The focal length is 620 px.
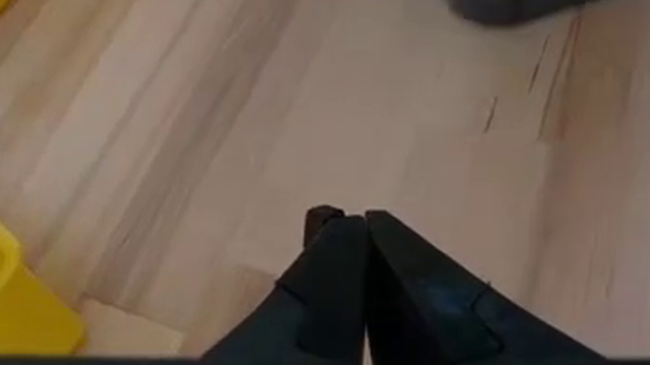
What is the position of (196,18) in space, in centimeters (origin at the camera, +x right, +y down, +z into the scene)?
(-5.9, -7.5, 27.4)

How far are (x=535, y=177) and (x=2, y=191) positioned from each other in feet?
0.677

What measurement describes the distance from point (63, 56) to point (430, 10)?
0.172m

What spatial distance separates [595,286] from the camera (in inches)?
6.80

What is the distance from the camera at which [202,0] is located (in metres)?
0.280

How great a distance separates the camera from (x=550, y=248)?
181 millimetres

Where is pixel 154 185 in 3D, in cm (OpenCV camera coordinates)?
(-6.4, 0.1, 23.1)

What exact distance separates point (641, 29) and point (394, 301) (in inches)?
6.94

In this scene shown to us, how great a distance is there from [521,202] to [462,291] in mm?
123

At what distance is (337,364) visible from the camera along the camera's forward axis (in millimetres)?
59

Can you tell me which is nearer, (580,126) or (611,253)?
(611,253)

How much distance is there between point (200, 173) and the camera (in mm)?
229

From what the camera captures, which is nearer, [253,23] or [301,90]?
[301,90]

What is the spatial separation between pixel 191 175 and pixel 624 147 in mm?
148

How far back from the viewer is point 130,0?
29.4 cm

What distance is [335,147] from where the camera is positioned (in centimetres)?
21.9

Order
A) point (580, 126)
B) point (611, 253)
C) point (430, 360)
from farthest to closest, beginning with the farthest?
point (580, 126), point (611, 253), point (430, 360)

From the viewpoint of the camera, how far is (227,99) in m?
0.244

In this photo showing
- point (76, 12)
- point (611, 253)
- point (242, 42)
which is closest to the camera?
point (611, 253)

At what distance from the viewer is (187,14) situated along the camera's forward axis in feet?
0.911

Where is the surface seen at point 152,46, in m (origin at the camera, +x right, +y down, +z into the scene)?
(-0.078, -0.061, 0.272)

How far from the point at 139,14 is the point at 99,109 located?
0.184 feet

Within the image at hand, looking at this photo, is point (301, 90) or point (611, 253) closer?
point (611, 253)
